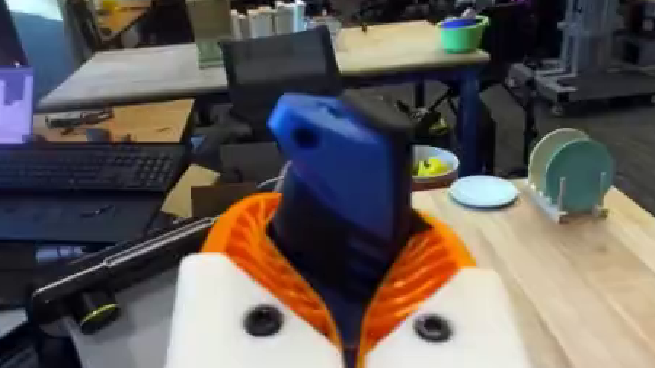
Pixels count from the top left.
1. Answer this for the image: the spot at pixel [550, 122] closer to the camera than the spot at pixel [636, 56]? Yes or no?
yes
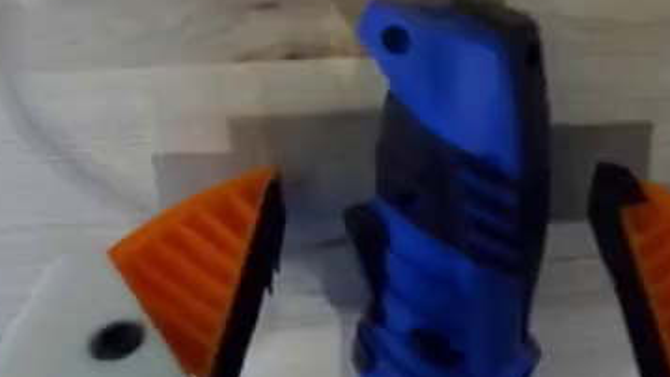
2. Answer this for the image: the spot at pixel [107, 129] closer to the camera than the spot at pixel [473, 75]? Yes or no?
no
